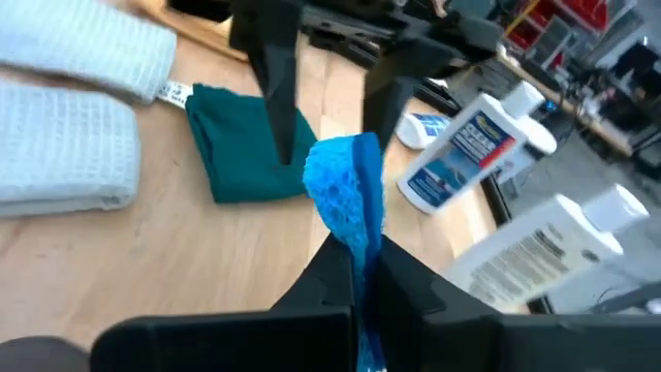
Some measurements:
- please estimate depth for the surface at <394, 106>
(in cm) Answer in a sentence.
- The surface at <394, 106> appears at a camera distance of 18.3 centimetres.
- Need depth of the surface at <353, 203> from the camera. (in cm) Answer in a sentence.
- In camera coordinates, the surface at <353, 203> has a depth of 8.9 centimetres.
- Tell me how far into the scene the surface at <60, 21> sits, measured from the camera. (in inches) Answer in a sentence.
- In this image, the depth of the surface at <60, 21> is roughly 11.4 inches.
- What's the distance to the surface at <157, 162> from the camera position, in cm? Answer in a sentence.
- The distance from the camera to the surface at <157, 162> is 27.5 centimetres.
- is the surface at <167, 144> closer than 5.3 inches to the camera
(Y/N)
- N.
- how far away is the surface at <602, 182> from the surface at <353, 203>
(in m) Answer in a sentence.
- A straight line from the surface at <353, 203> to the surface at <602, 182> would be 5.332 metres long.
